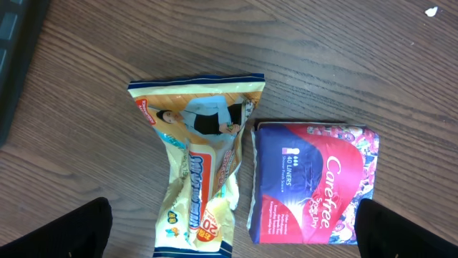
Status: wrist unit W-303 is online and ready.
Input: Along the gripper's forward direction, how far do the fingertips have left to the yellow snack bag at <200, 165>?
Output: 10.4 cm
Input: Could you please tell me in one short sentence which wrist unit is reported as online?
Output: The wrist unit reported as online is W-303.
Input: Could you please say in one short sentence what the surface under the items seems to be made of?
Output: The surface seems to be made of wood or a wood-look material.
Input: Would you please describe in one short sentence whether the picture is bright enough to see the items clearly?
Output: Yes, the lighting is bright enough to see the items clearly.
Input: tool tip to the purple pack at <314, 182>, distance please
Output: 16.2 cm
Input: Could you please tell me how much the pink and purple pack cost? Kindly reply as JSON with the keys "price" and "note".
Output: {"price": null, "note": "The price can't be told from the photo."}
